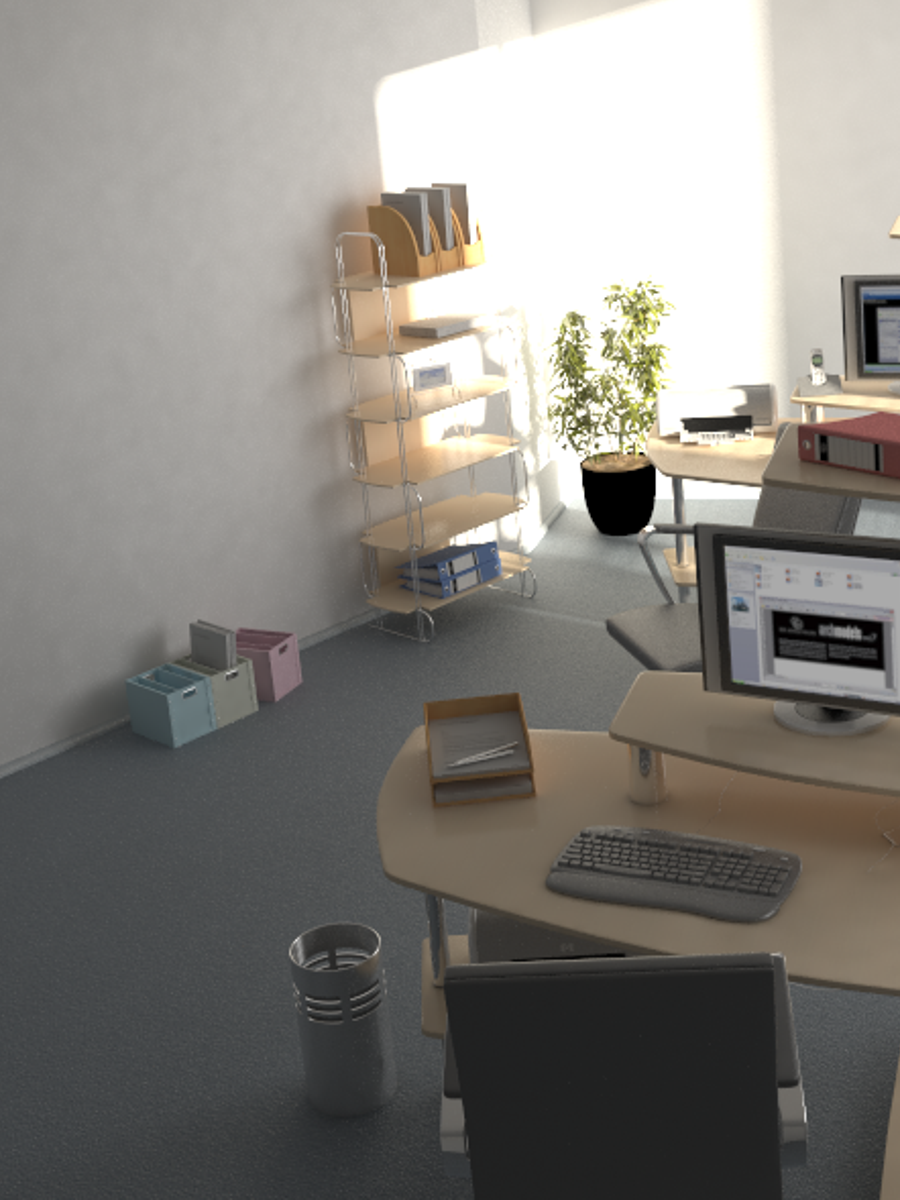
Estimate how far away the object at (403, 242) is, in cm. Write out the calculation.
Edge pixels: (384, 205), (419, 279)
Physical span: about 31.0 cm
Apparent span = sqrt((419 - 384)^2 + (279 - 205)^2) = 82 px
Focal length: about 1810 px
Distance from the camera = focal length * physical span / apparent span = 1810 * 31.0 / 82 = 684.3 cm
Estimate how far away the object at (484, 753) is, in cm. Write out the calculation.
Edge pixels: (450, 763), (518, 746)
Physical span: about 15.3 cm
Apparent span = sqrt((518 - 450)^2 + (763 - 746)^2) = 70 px
Distance from the camera = focal length * physical span / apparent span = 1810 * 15.3 / 70 = 395.6 cm
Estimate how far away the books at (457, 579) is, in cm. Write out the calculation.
Edge pixels: (400, 585), (501, 565)
Physical span: about 40.4 cm
Apparent span = sqrt((501 - 400)^2 + (585 - 565)^2) = 103 px
Distance from the camera = focal length * physical span / apparent span = 1810 * 40.4 / 103 = 709.9 cm
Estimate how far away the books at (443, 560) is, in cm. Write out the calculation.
Edge pixels: (399, 570), (500, 560)
Physical span: about 39.8 cm
Apparent span = sqrt((500 - 399)^2 + (570 - 560)^2) = 101 px
Distance from the camera = focal length * physical span / apparent span = 1810 * 39.8 / 101 = 713.2 cm
